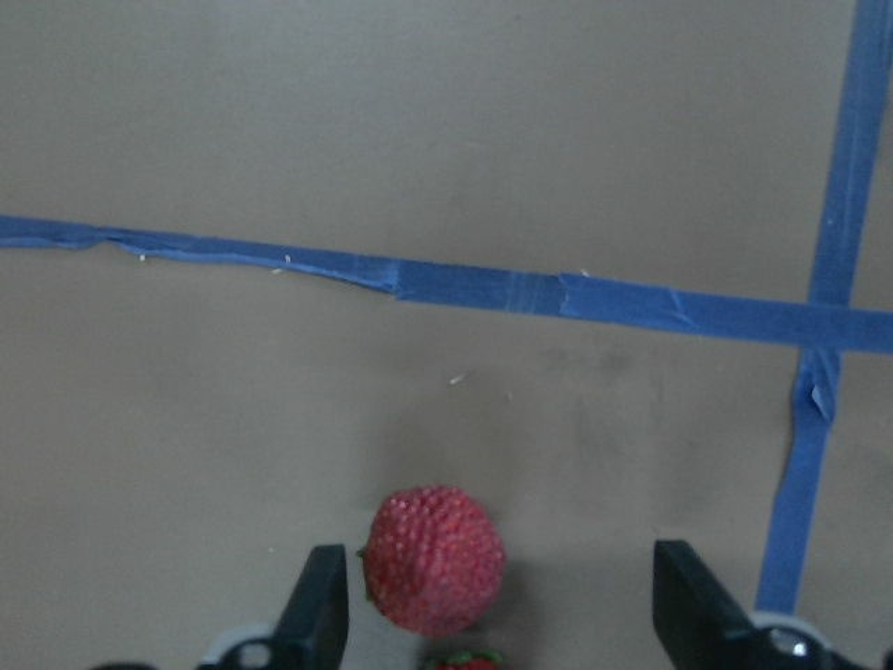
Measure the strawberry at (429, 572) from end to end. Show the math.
Actual size ≈ 3.1 cm
Edge pixels: (410, 629), (459, 489)
Size in the image = √((459 − 410)² + (629 − 489)²) = 148 px
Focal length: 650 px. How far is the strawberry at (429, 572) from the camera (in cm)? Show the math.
Distance from the camera = focal length × actual size ÷ size in the image = 650 × 3.1 ÷ 148 = 13.6 cm
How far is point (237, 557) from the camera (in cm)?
16.6
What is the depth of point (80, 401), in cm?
16.1
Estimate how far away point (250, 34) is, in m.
0.148
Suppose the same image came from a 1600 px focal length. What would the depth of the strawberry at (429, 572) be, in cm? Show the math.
Distance from the camera = focal length × actual size ÷ size in the image = 1600 × 3.1 ÷ 148 = 33.5 cm
